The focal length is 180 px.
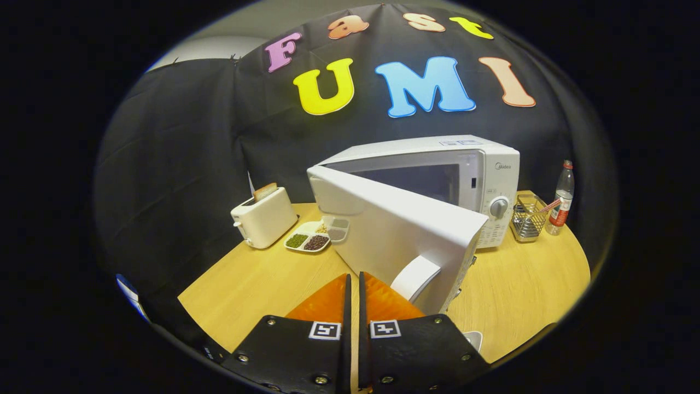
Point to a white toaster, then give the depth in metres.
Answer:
[265,216], 0.518 metres

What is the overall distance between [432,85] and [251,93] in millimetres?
937

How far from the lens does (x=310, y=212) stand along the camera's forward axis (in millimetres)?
747

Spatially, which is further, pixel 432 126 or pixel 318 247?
pixel 432 126

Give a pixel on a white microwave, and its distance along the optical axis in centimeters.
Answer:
[480, 180], 24.7 centimeters

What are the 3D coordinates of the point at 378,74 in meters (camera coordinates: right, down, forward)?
(0.091, -0.599, 0.531)

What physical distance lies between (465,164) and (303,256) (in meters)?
0.451

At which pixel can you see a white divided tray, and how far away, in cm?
(314, 236), 53.3 cm

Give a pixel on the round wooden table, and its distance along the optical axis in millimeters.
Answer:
[262,279], 371 millimeters

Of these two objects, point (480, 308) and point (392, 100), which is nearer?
point (480, 308)

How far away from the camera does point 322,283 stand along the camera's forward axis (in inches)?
13.41

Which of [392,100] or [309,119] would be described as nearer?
[392,100]

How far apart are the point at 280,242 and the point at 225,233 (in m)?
0.523

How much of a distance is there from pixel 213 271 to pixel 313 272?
39.6cm

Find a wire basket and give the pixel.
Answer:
(528, 219)

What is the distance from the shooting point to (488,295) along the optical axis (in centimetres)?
20.4

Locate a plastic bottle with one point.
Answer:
(565, 198)

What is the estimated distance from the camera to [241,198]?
888 mm

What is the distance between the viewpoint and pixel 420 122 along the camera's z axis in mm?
576

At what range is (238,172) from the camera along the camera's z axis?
85.9 centimetres

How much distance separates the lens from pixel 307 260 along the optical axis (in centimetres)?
43.0

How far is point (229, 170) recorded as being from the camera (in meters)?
0.802

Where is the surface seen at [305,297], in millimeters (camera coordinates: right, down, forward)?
(-101, 217, 304)
